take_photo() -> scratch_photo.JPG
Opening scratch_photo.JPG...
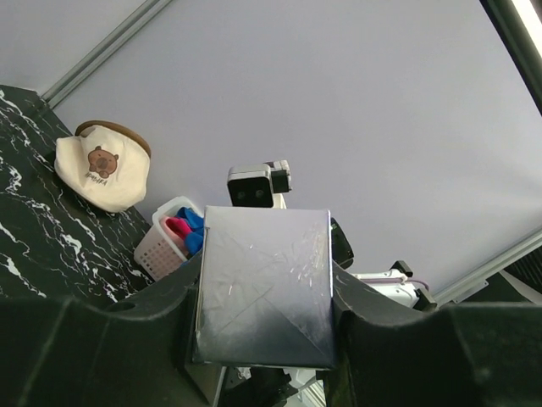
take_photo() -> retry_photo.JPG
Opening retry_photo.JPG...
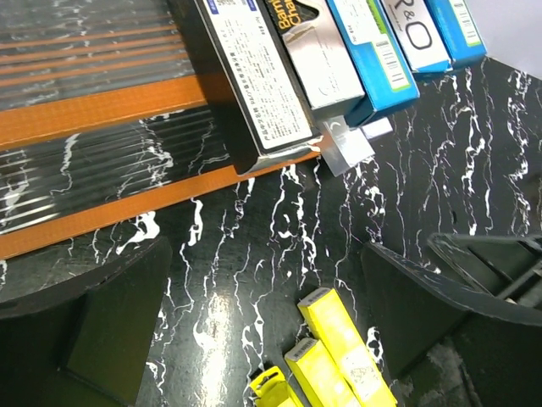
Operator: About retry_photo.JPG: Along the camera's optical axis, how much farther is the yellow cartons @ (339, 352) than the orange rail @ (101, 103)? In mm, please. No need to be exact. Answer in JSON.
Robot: {"value_mm": 163}
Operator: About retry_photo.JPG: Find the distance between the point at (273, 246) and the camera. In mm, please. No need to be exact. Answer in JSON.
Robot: {"value_mm": 402}
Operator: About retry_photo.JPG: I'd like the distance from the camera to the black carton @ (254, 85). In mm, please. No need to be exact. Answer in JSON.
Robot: {"value_mm": 205}
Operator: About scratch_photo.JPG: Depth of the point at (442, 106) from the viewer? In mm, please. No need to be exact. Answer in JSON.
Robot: {"value_mm": 811}
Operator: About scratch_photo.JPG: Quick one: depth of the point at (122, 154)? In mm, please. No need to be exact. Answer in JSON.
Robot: {"value_mm": 707}
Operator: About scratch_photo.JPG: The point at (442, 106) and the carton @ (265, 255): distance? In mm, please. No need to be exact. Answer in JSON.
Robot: {"value_mm": 862}
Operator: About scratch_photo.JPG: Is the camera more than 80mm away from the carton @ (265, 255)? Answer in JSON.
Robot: {"value": true}
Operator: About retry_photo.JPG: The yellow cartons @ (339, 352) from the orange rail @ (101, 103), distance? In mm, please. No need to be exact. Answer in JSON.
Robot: {"value_mm": 338}
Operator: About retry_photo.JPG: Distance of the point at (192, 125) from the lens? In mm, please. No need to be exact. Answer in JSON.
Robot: {"value_mm": 392}
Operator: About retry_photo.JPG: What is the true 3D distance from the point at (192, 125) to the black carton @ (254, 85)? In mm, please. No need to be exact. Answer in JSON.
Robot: {"value_mm": 206}
